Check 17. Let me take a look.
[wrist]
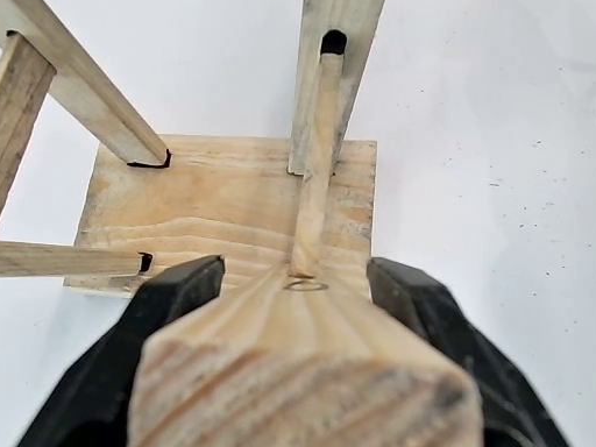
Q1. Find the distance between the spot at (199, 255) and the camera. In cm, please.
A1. From the viewpoint of this photo, the spot at (199, 255) is 22.2 cm away.

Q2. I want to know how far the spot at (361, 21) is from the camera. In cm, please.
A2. The spot at (361, 21) sits 13.3 cm from the camera.

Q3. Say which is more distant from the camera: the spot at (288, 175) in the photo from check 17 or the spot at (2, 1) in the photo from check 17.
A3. Between the spot at (288, 175) in the photo from check 17 and the spot at (2, 1) in the photo from check 17, the object deeper in the scene is the spot at (288, 175) in the photo from check 17.

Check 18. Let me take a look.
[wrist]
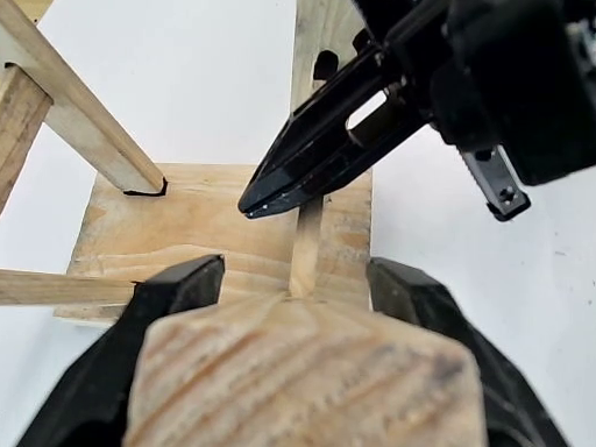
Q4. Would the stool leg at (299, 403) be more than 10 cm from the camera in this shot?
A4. Nope

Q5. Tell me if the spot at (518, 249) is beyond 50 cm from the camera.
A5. Nope

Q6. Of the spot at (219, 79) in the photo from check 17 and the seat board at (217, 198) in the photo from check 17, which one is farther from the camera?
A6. Of the seat board at (217, 198) in the photo from check 17 and the spot at (219, 79) in the photo from check 17, the more distant from the viewpoint is the spot at (219, 79) in the photo from check 17.

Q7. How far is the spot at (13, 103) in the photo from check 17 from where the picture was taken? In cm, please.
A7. The distance from the camera to the spot at (13, 103) in the photo from check 17 is 15.1 cm.

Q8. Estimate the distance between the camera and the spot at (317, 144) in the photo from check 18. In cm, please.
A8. Seen from the camera, the spot at (317, 144) in the photo from check 18 lies at a depth of 14.4 cm.

